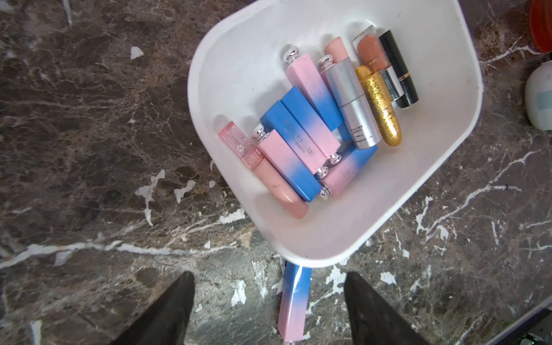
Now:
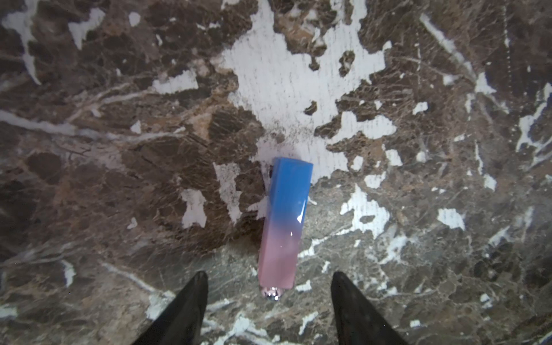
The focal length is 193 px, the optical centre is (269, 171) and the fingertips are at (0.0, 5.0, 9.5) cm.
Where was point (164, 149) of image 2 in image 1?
[223, 256]
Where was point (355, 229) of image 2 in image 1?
[334, 292]
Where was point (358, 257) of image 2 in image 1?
[337, 310]
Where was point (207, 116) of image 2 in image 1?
[249, 233]
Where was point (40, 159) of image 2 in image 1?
[144, 272]
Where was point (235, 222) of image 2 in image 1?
[264, 298]
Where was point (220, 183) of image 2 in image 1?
[255, 273]
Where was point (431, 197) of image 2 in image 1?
[376, 266]
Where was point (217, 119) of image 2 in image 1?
[255, 234]
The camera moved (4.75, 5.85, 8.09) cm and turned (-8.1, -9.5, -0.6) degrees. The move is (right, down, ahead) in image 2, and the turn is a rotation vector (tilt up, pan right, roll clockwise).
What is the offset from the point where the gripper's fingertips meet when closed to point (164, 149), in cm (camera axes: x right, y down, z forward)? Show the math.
Match in image 1: (223, 256)
Lens distortion: small
With the camera's turn undone = (223, 256) rotated by (8.1, 9.5, 0.6) degrees = (257, 223)
Disparity in x = 257 − 164 = 93 px
Pixels from centre = 257 − 269 = -12 px
Depth = (focal length × move right − pixels from centre × move ahead) ÷ disparity = (193 × 4.75 − (-12) × 8.09) ÷ 93 = (916.75 − (-97.08)) ÷ 93 = 1013.83 ÷ 93 = 10.9 cm
Right of the camera = (x − centre x) × depth ÷ focal length = (164 − 269) × 10.9 ÷ 193 = -5.9 cm
Down from the camera = (y − centre y) × depth ÷ focal length = (149 − 171) × 10.9 ÷ 193 = -1.2 cm
From the fingertips = (right, down, depth) − fingertips = (-5.9, -1.2, 10.9) − (0.0, 5.0, 9.5) = (-5.9, -6.2, 1.4) cm
Between the fingers? no
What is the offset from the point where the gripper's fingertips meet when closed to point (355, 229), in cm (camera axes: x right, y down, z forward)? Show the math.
Match in image 1: (334, 292)
Lens distortion: small, but non-square pixels can throw off triangulation
Depth ≈ 13.3 cm
Right of the camera ≈ 5.9 cm
Down from the camera ≈ 3.7 cm
From the fingertips = (right, down, depth) − fingertips = (5.9, 3.7, 13.3) − (0.0, 5.0, 9.5) = (5.9, -1.3, 3.8) cm
Between the fingers? no
